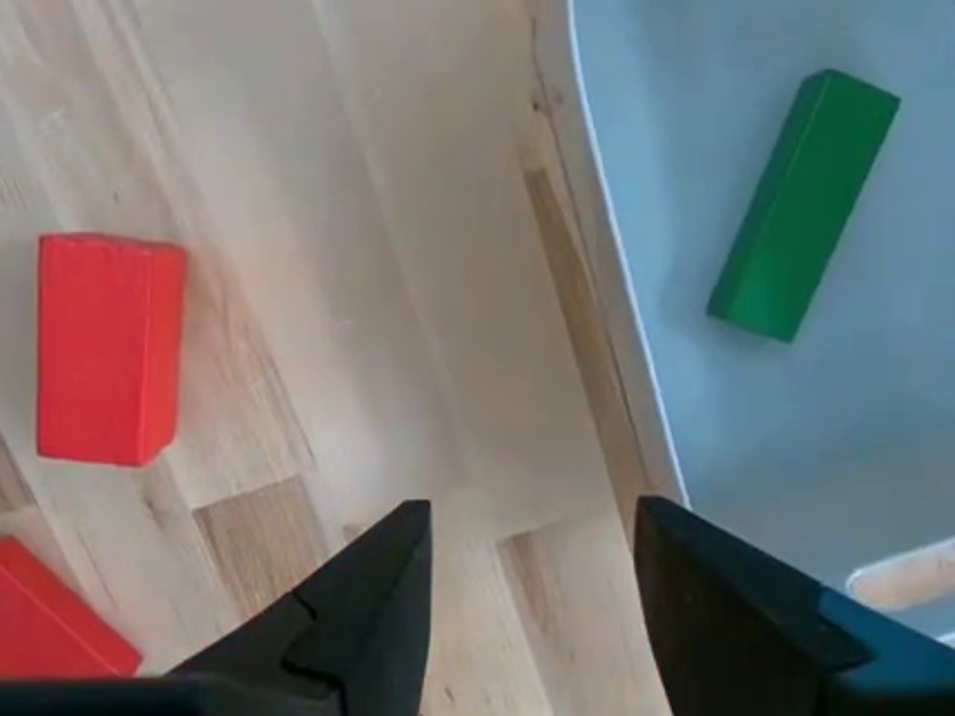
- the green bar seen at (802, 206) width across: 1.1 inches
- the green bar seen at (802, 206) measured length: 3.0 inches
